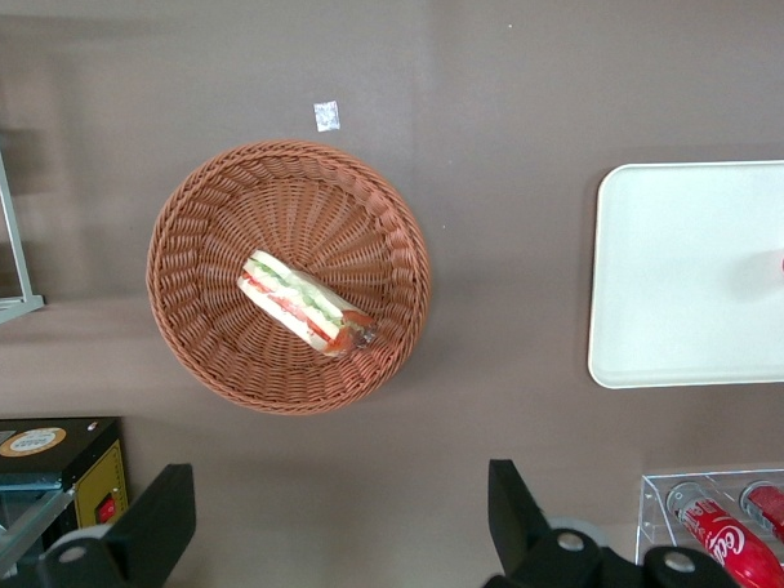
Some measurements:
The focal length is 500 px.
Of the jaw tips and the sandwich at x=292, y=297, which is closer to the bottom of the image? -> The jaw tips.
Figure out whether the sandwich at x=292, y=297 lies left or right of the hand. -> left
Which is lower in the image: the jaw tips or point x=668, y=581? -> Point x=668, y=581.
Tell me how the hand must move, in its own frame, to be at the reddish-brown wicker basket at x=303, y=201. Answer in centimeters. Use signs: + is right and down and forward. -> -6.3, -7.9, 40.1
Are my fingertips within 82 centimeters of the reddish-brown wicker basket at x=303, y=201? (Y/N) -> Y.
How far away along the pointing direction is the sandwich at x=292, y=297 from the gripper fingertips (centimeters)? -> 32.9
